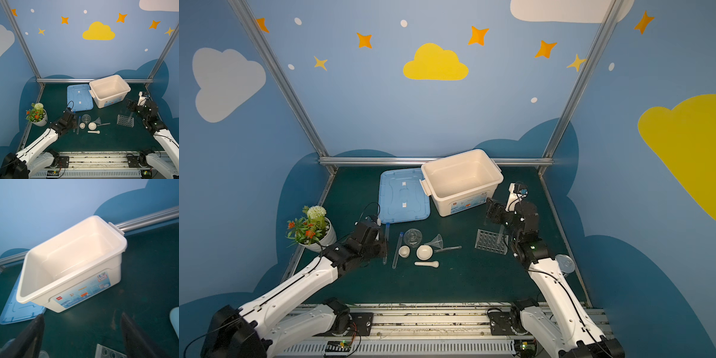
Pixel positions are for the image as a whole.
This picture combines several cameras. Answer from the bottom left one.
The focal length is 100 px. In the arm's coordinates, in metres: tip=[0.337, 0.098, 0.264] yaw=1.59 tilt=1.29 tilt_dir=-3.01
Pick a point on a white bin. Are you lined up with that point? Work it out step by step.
White bin: pixel (114, 274)
Going straight down, the gripper lands at: (113, 350)
Offset right in the image ~ 0.052 m
Offset up in the image ~ 0.166 m
Image right, in the arm's axes = (cos(yaw), sin(yaw)) = (cos(1.59), sin(1.59)) = (-0.019, 1.000)
Image up, in the arm's axes = (-sin(yaw), cos(yaw)) = (-1.000, -0.019)
Move = offset right * image right + offset up * image up = 0.052 * (-0.019, 1.000) + 0.166 * (-1.000, -0.019) = (-0.167, 0.049) m
Goal = tip + move = (0.337, 0.098) + (-0.167, 0.049) = (0.170, 0.147) m
Distance to move = sqrt((-0.167)**2 + 0.049**2) = 0.174 m
Lined up (within 0.02 m)? 0.174 >= 0.02, so no
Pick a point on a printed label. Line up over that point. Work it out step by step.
Printed label: pixel (82, 293)
Going straight down, the gripper lands at: (113, 350)
Offset right in the image ~ -0.063 m
Offset up in the image ~ 0.134 m
Image right, in the arm's axes = (cos(yaw), sin(yaw)) = (cos(1.59), sin(1.59)) = (-0.019, 1.000)
Image up, in the arm's axes = (-sin(yaw), cos(yaw)) = (-1.000, -0.019)
Move = offset right * image right + offset up * image up = -0.063 * (-0.019, 1.000) + 0.134 * (-1.000, -0.019) = (-0.133, -0.066) m
Goal = tip + move = (0.337, 0.098) + (-0.133, -0.066) = (0.204, 0.032) m
Distance to move = sqrt((-0.133)**2 + (-0.066)**2) = 0.148 m
Lined up before the move (within 0.02 m)? 0.148 >= 0.02, so no
